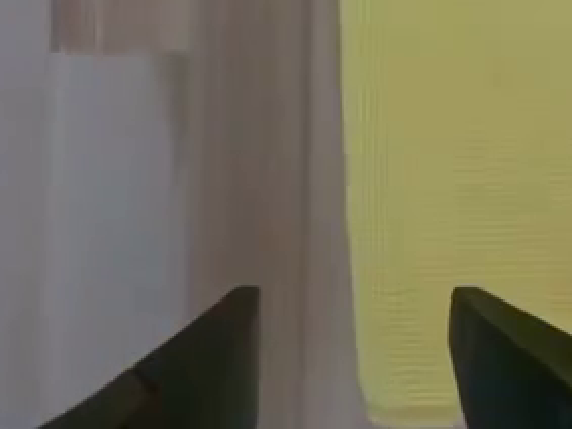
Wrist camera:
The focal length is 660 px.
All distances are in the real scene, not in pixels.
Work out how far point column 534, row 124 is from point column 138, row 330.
Roughly 5.0 in.
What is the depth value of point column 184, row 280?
Roughly 7.5 in.
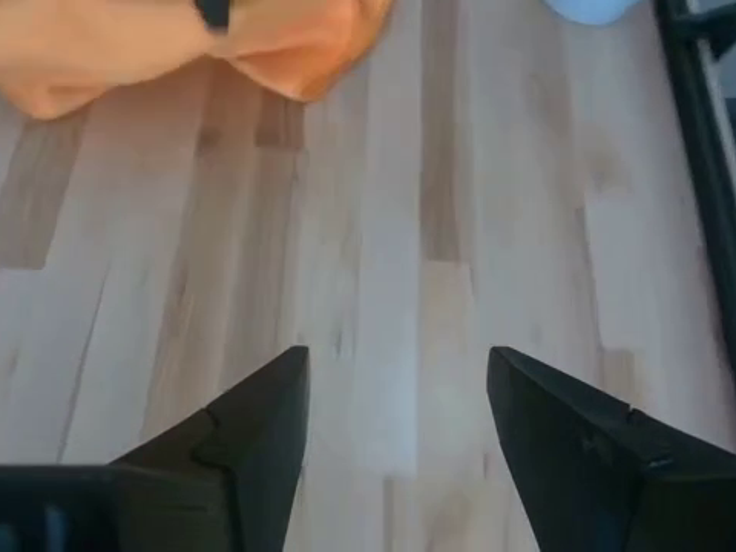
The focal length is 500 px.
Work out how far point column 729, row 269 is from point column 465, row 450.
Roughly 9.5 in.
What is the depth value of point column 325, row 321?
Roughly 13.5 in.
